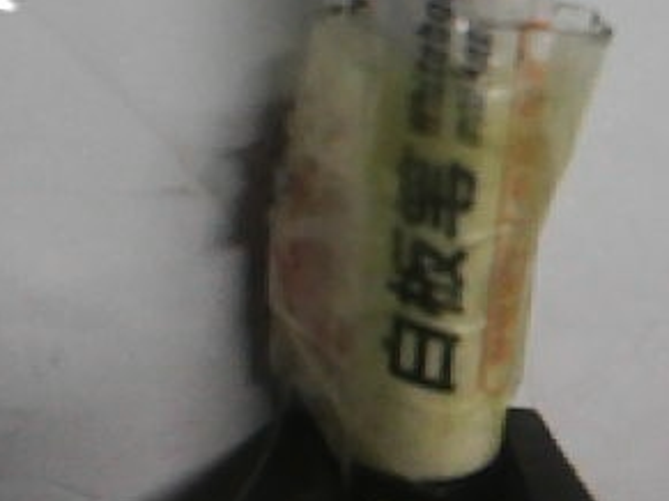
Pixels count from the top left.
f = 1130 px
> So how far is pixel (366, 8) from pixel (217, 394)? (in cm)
Approx. 4.5 centimetres.
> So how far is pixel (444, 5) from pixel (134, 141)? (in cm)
Approx. 3.8 centimetres.
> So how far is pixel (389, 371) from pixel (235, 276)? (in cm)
Approx. 2.7 centimetres.
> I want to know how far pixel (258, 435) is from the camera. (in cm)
Approx. 12.0 centimetres.
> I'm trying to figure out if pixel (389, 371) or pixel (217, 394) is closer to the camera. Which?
Pixel (389, 371).
